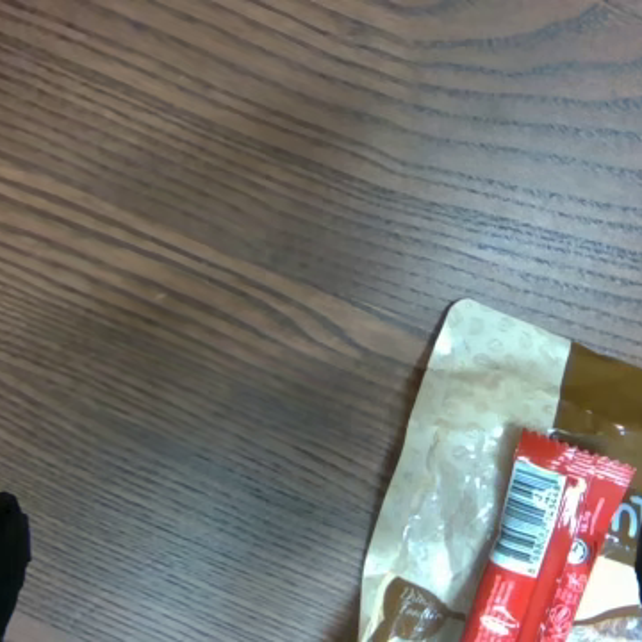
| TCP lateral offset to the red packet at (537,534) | right by 64 mm |
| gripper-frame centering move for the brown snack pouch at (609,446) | right by 92 mm, down by 45 mm |
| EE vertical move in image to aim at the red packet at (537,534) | down |
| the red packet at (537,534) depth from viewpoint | 173 mm |
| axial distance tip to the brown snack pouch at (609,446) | 78 mm |
